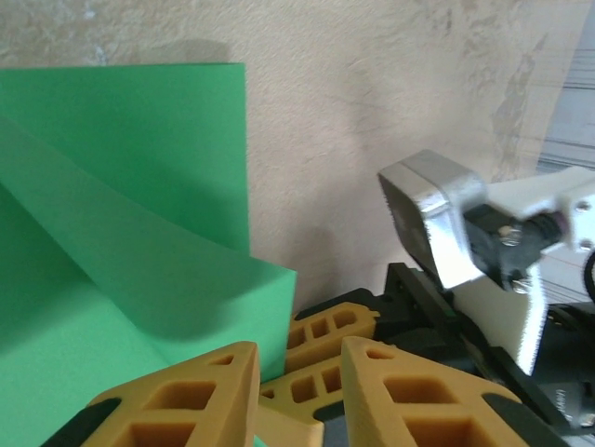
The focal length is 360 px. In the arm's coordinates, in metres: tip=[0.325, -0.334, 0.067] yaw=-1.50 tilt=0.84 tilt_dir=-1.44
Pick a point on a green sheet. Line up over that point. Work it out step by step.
Green sheet: pixel (89, 295)
Where the gripper would land: (192, 283)
Gap right in the picture ≈ -0.031 m
Gap up in the picture ≈ 0.011 m, after correcting for the viewing angle (in raw pixels, the point is below the landing spot)
Picture right, in the arm's axes = (cos(yaw), sin(yaw)) = (cos(-1.50), sin(-1.50)) = (0.071, -0.997)
Picture up, in the arm's axes = (-sin(yaw), cos(yaw)) = (0.997, 0.071)
Move = gap right × picture right + gap up × picture up = -0.031 × (0.071, -0.997) + 0.011 × (0.997, 0.071) = (0.009, 0.032) m
Target = tip + move = (0.325, -0.334) + (0.009, 0.032) = (0.334, -0.302) m
Distance to move = √(0.009² + 0.032²) = 0.033 m
Lined up before moving (within 0.02 m)? 0.033 ≥ 0.02, so no
